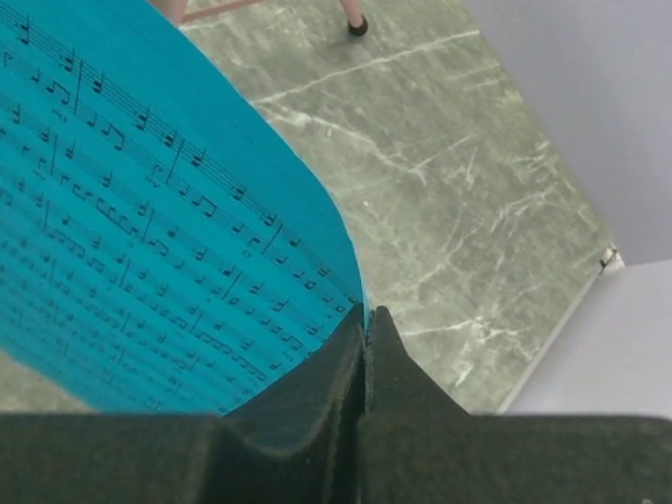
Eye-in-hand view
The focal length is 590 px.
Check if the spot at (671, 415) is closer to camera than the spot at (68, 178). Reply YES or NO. NO
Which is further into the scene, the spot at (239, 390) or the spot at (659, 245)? The spot at (659, 245)
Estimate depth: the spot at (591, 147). Roughly 0.689 m
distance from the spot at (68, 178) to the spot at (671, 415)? Roughly 0.546 m
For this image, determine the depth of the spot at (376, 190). Roughly 0.592 m
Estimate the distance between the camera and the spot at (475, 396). Roughly 0.616 m
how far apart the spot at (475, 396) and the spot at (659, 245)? Roughly 0.318 m
